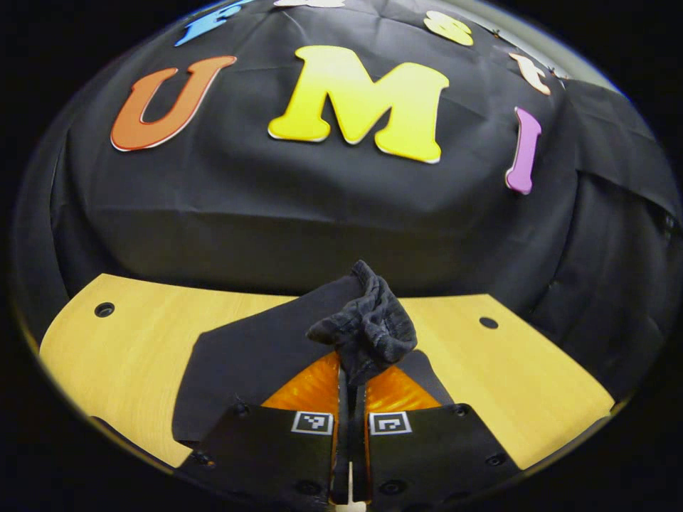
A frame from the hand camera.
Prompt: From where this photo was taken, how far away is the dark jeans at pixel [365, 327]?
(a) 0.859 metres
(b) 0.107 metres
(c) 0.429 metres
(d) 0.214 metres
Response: (b)

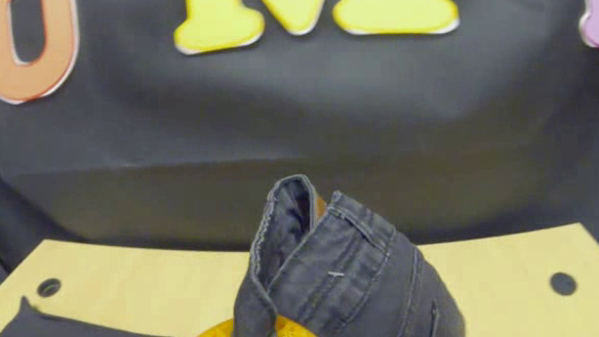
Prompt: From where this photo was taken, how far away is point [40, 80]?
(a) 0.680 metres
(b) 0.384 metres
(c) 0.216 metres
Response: (b)

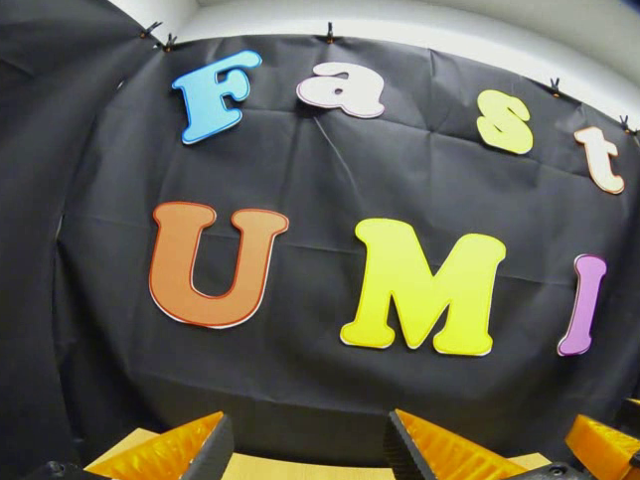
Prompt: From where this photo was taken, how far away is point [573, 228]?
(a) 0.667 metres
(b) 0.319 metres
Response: (a)

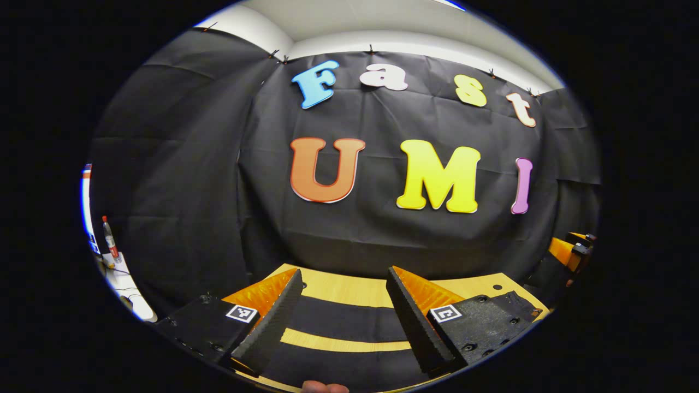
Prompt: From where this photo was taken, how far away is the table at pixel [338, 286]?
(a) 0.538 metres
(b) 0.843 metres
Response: (a)

